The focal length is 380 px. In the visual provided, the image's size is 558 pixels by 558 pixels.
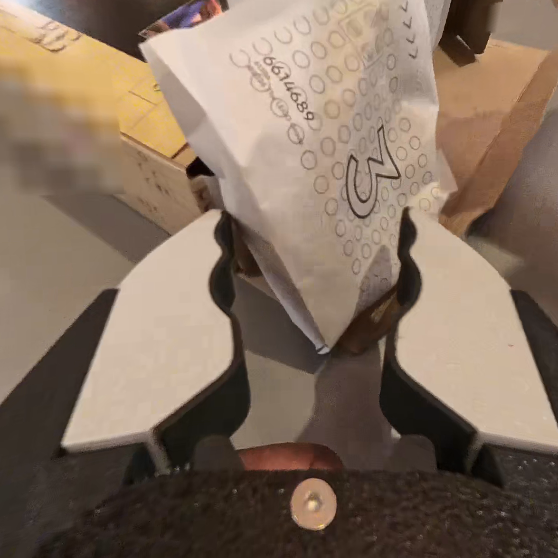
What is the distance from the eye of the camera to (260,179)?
0.355ft

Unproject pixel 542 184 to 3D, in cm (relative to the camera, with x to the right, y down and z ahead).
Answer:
(15.0, -5.4, 19.8)

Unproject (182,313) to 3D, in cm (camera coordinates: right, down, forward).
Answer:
(-2.0, 0.7, 8.7)

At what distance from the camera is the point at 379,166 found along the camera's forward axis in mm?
138

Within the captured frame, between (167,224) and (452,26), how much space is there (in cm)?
25.3

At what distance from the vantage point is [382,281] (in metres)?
0.15

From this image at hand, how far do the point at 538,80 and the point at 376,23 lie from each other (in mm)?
169

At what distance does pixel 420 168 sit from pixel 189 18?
126mm

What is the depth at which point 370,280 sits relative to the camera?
147 millimetres

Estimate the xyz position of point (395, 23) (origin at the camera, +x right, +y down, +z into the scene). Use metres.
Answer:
(0.044, -0.096, 0.130)

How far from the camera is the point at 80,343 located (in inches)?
3.22

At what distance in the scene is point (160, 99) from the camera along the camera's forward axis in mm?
147

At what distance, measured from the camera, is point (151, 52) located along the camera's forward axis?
0.309ft

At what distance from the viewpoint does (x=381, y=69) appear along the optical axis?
13.1 centimetres

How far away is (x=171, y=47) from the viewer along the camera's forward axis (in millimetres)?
95
